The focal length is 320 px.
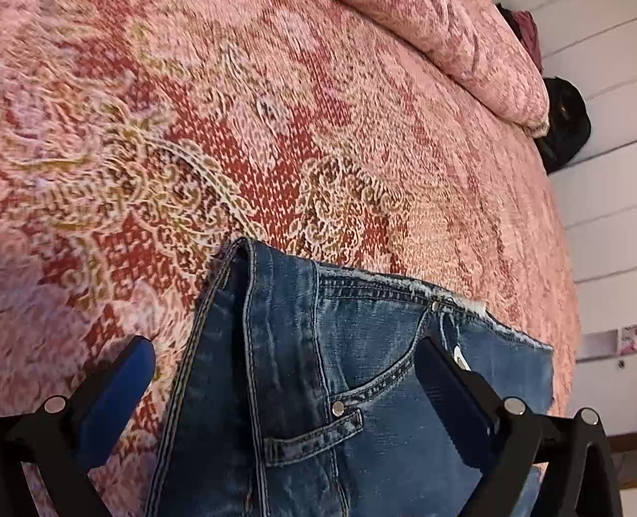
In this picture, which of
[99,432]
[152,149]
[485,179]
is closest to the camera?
[99,432]

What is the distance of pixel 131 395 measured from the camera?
81mm

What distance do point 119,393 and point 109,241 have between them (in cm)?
5.6

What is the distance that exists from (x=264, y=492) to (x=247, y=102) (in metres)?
0.204

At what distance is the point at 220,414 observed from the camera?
0.370ft

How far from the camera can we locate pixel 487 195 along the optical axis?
45.7cm

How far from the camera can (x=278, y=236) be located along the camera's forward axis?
15.9cm

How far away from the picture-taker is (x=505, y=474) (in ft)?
0.156

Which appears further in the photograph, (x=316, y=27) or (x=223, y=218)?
(x=316, y=27)

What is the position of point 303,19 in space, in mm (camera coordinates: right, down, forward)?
(-7, -223, 235)

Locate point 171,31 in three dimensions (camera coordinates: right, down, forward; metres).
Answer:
(-0.081, -0.132, 0.133)

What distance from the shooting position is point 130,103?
112 mm

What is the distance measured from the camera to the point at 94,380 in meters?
0.069

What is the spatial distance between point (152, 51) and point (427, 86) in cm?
40.3

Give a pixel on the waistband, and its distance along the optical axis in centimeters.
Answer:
(309,395), 14.2 centimeters

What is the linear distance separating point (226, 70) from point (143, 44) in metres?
0.054

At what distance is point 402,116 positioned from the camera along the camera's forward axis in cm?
30.0

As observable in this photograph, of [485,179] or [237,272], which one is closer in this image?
[237,272]
